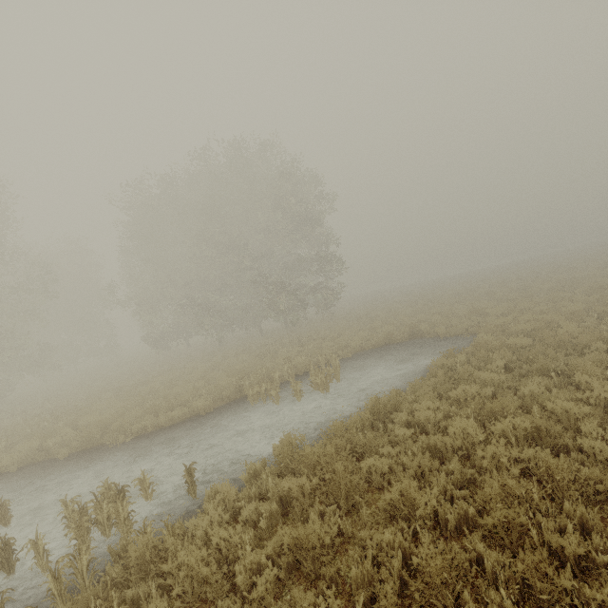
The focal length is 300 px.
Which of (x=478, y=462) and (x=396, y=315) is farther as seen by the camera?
(x=396, y=315)

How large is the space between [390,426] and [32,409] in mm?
20789

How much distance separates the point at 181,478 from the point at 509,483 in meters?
7.06

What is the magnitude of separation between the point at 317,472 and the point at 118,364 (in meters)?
33.6

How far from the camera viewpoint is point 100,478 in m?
8.57

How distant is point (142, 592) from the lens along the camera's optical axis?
13.6 ft

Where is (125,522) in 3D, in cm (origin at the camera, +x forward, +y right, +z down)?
(579, -339, 415)

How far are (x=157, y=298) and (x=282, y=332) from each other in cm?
1184

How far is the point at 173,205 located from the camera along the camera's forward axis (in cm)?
2681

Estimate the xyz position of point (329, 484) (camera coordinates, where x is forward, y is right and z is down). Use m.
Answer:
(5.28, 0.44, 3.14)

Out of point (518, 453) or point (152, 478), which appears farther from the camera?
point (152, 478)

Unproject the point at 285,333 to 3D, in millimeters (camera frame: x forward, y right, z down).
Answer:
(26922, -1641, 2650)

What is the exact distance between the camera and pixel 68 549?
5.93m

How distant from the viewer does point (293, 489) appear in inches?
204

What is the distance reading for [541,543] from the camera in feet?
12.4

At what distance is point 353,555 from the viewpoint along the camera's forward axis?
4.09 metres

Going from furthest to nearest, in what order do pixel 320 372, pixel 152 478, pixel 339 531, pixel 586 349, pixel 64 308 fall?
pixel 64 308
pixel 320 372
pixel 586 349
pixel 152 478
pixel 339 531

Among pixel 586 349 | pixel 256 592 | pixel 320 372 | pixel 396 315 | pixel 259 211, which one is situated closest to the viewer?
pixel 256 592

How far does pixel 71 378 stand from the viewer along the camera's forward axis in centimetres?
3020

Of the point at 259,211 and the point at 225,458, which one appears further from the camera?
the point at 259,211

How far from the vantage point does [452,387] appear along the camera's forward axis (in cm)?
805

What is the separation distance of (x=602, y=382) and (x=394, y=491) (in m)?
5.43
